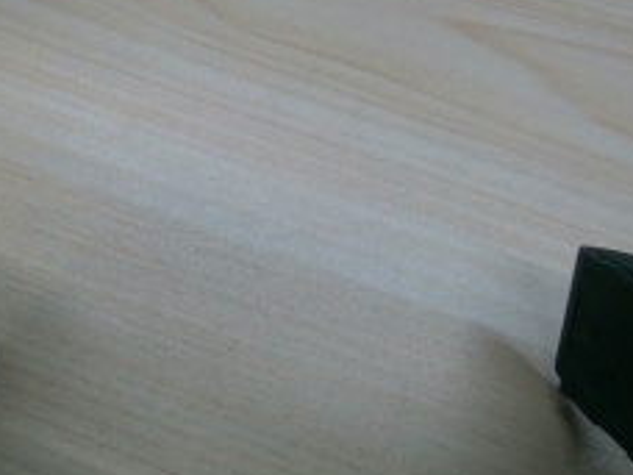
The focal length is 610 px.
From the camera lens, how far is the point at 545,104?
0.136m

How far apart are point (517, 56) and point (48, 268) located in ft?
0.357

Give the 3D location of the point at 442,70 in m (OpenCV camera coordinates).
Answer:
(0.026, -0.036, 0.135)

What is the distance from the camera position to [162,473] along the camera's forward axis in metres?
0.089

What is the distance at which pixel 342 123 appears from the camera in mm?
125

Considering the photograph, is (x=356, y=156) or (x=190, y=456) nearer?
(x=190, y=456)

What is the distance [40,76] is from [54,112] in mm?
10

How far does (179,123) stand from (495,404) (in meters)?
0.076

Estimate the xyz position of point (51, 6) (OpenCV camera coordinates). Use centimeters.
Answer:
(-5.9, -5.2, 12.7)

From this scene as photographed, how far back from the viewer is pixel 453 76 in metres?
0.135

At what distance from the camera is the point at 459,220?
119 mm

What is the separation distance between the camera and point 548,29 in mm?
146

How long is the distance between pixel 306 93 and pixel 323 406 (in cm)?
6.4

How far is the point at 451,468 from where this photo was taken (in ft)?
0.322

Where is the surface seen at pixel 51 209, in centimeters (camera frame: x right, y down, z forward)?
(-4.9, -0.5, 10.5)

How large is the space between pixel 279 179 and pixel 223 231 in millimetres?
16

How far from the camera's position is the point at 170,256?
10.5 centimetres

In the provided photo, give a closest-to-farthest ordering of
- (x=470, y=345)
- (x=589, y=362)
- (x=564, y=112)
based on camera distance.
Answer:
1. (x=589, y=362)
2. (x=470, y=345)
3. (x=564, y=112)

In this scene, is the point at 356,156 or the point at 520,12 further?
the point at 520,12

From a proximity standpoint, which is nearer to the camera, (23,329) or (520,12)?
(23,329)

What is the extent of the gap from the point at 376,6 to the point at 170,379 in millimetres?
96

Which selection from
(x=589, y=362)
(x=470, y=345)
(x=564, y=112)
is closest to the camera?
(x=589, y=362)

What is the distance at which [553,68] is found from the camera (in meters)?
0.141
